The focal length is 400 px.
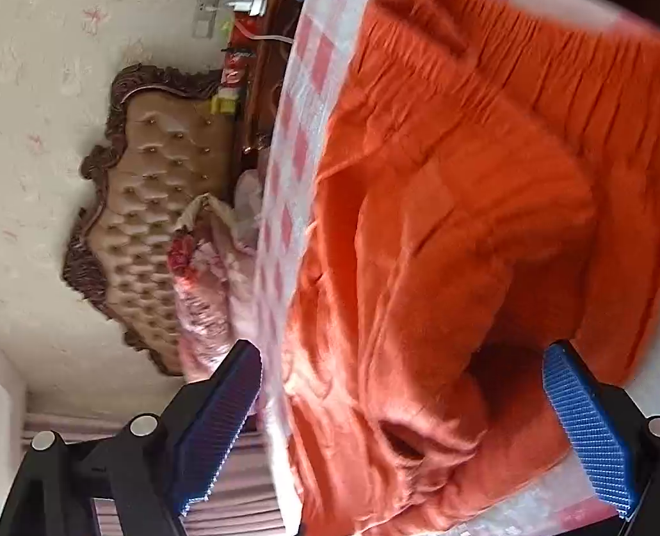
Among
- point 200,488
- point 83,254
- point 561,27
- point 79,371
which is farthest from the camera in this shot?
point 79,371

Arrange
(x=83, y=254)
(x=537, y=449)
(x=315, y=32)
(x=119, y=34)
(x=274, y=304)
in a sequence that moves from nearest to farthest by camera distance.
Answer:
1. (x=537, y=449)
2. (x=315, y=32)
3. (x=274, y=304)
4. (x=119, y=34)
5. (x=83, y=254)

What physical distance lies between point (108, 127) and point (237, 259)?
80.2 centimetres

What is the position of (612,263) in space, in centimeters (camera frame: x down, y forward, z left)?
(0.0, 8.8, -7.7)

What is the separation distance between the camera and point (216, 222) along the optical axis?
1.555m

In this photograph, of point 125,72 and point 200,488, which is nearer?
point 200,488

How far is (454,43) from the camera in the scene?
12.5cm

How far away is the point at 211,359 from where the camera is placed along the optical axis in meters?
1.636

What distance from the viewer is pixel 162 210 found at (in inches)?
68.25

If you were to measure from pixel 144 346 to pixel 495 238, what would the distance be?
8.519 ft

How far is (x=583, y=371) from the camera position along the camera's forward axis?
0.259ft

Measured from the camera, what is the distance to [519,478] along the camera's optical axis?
127 mm

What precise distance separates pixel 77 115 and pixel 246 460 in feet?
7.574

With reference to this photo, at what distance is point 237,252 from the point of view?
1471 millimetres

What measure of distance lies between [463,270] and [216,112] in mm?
1510

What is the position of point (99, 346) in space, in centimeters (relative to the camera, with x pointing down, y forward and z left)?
(51.6, 221.8, 151.7)

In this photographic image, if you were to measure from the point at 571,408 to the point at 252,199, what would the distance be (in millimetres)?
1552

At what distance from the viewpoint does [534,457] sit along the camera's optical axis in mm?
118

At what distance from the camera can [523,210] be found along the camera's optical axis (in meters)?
0.095

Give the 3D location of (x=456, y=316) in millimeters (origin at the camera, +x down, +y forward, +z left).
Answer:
(13, 103, -34)

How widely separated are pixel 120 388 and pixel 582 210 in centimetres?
309.0

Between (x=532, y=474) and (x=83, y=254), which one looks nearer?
(x=532, y=474)

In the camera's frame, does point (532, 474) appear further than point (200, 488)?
Yes
